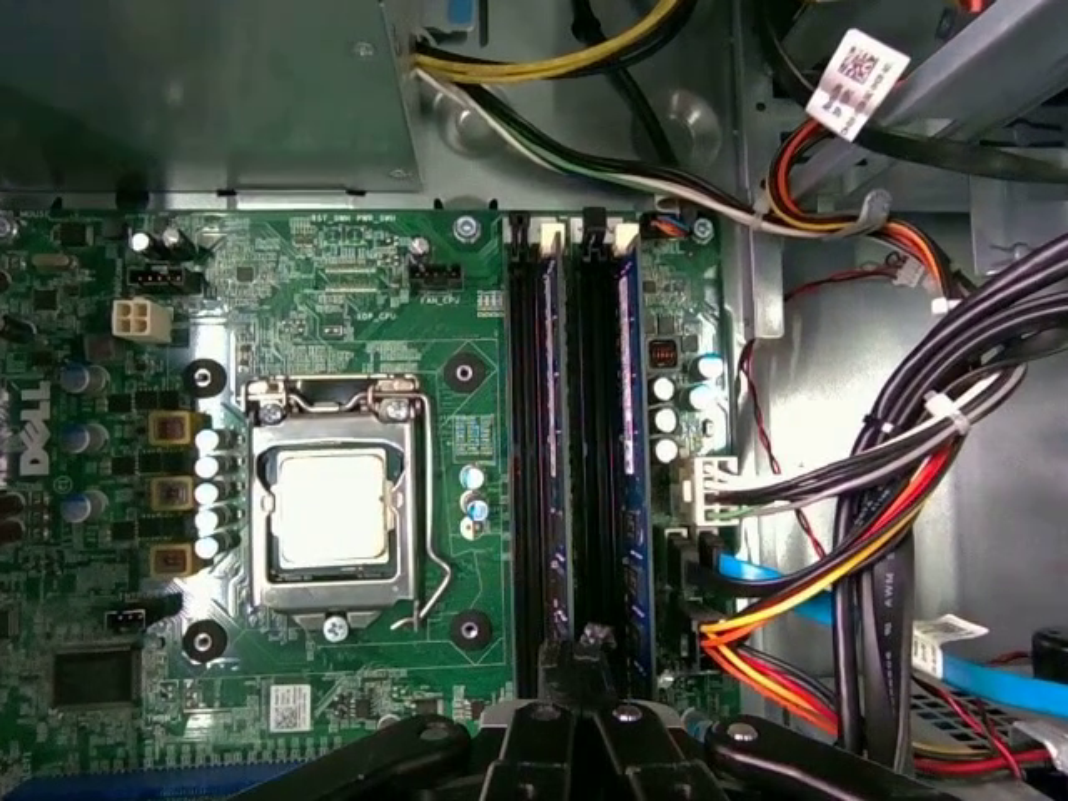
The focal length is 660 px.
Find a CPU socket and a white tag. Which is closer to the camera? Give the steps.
CPU socket: pixel (342, 491), depth ≈ 18.6 cm
White tag: pixel (865, 67), depth ≈ 13.0 cm
Compare the depths: 13.0 < 18.6
Closer: white tag
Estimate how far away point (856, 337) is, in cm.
22.5
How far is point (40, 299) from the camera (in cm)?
18.6
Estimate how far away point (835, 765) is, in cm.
9.2
